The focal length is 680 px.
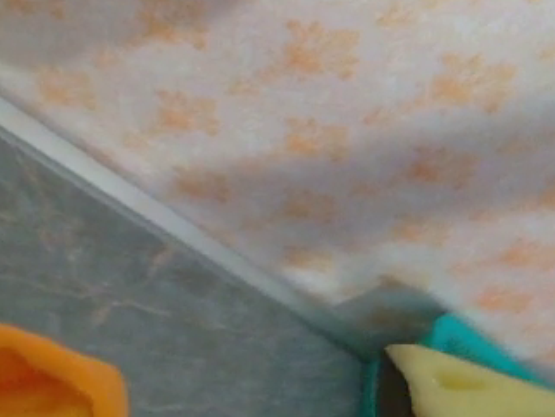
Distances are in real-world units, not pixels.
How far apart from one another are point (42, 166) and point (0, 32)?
0.108 m

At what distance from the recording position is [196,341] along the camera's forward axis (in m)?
0.585

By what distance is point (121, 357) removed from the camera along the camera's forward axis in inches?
20.71

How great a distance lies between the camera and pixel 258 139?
506mm

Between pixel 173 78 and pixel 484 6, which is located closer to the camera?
pixel 484 6

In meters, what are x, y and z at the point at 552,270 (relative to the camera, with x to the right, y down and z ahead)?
(0.234, 0.052, 0.602)

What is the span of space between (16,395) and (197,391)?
511 millimetres

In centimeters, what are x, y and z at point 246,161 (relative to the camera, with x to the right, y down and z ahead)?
(-2.5, -3.7, 53.4)

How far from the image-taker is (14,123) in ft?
1.636

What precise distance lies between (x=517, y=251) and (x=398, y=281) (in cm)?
12.4

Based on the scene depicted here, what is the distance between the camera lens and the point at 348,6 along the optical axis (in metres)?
0.381

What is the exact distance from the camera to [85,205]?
529mm

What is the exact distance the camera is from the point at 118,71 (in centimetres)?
46.4

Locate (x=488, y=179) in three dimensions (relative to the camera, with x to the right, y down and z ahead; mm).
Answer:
(152, -22, 502)

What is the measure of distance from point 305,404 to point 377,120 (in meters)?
0.320

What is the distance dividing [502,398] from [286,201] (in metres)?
0.498

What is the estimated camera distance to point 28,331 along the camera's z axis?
1.549ft

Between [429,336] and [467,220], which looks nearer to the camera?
[467,220]

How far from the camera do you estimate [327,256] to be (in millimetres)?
649

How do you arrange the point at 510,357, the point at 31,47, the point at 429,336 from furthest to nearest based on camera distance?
the point at 510,357 → the point at 429,336 → the point at 31,47

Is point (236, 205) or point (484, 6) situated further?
point (236, 205)

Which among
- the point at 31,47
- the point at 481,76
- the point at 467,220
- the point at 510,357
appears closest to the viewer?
the point at 481,76

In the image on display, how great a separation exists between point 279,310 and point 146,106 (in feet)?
0.871
